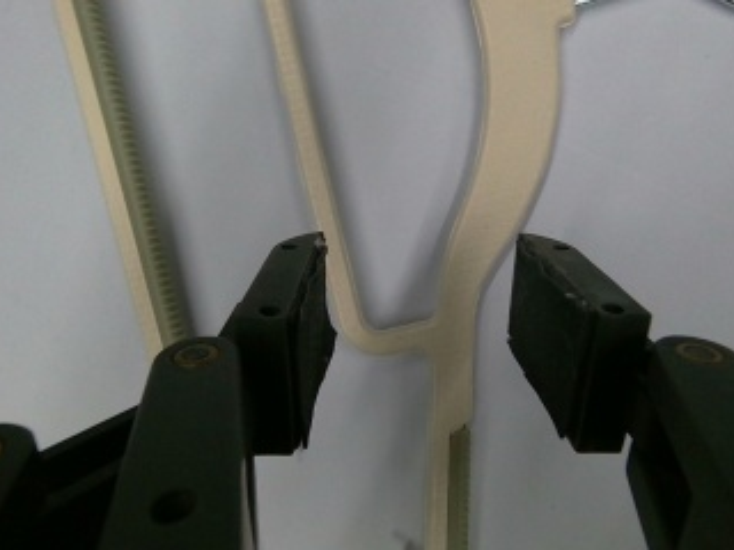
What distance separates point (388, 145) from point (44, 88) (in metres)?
0.104

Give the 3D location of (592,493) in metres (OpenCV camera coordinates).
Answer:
(0.064, 0.062, 0.137)

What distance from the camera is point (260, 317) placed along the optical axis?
0.076 metres

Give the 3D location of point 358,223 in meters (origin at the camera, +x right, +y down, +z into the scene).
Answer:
(-0.002, -0.014, 0.140)

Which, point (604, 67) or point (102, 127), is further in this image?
point (102, 127)

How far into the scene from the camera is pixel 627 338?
0.066 m

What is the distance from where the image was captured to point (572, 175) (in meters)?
0.130

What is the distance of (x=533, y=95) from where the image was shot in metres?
0.126

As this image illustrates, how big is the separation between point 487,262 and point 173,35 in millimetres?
109

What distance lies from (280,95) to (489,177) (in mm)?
62

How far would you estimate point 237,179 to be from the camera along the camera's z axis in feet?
0.473

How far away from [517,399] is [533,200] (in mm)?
56

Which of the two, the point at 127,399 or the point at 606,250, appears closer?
the point at 606,250

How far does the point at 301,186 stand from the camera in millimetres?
142

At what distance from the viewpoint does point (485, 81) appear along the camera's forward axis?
12.9 centimetres

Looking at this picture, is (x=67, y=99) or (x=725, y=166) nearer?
(x=725, y=166)

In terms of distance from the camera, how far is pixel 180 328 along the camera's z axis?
0.152 meters

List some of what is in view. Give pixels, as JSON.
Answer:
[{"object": "cream hanger", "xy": [505, 195]}]
